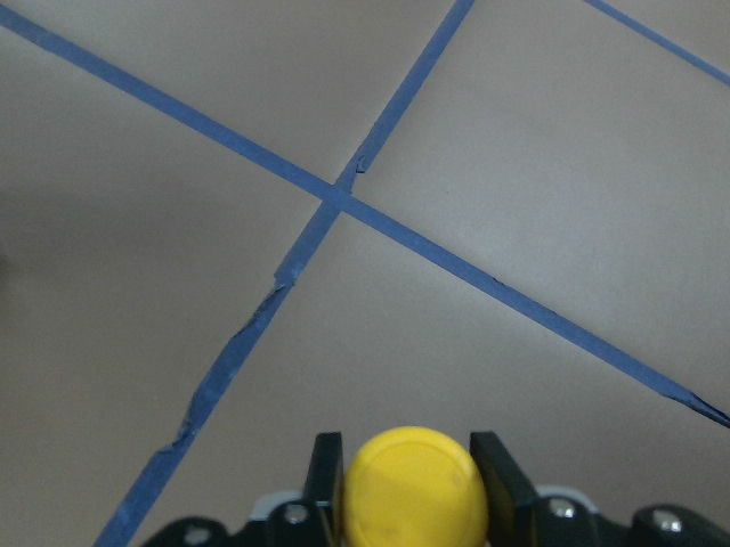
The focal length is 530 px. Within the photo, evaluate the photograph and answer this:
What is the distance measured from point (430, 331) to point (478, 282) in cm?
3.9

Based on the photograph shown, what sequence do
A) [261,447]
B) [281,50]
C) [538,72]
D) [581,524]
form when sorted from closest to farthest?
[581,524] → [261,447] → [281,50] → [538,72]

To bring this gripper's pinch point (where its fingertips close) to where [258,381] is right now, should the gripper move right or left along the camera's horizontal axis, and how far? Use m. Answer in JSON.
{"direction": "left", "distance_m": 0.058}

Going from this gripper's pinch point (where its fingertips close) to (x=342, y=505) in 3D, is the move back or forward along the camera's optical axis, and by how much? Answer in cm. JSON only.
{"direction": "back", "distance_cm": 2.7}

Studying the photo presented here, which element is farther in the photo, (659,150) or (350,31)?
(659,150)

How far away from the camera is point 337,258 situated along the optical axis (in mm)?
253

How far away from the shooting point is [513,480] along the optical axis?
0.127 m

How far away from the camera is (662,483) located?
0.830 ft

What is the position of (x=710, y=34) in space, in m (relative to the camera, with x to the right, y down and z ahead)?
(0.258, -0.181, 0.394)

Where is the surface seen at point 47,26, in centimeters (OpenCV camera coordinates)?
(-15.6, -12.2, 25.8)

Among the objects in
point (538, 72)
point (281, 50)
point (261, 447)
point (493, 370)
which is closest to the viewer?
point (261, 447)

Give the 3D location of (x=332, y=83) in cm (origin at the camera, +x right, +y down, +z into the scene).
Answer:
(-1.9, -10.5, 29.0)

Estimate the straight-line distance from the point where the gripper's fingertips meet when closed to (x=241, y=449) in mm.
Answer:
82

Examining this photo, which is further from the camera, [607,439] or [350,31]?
[350,31]

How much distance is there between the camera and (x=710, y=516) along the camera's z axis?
0.831 ft

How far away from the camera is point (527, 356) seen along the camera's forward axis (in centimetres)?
26.0

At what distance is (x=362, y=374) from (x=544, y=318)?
10.1 cm

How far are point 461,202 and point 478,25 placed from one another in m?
0.132

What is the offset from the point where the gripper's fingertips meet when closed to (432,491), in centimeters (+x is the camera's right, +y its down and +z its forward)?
(0.5, -0.3, -2.6)

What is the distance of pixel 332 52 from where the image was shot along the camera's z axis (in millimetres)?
298

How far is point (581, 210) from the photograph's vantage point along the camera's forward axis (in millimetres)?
302

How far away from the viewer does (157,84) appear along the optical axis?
0.262m

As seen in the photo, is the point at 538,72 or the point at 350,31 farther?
the point at 538,72

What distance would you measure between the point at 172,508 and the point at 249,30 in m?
0.240

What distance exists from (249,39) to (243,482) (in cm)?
22.5

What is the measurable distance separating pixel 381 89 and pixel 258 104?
0.071 metres

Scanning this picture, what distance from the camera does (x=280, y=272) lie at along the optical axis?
24.3cm
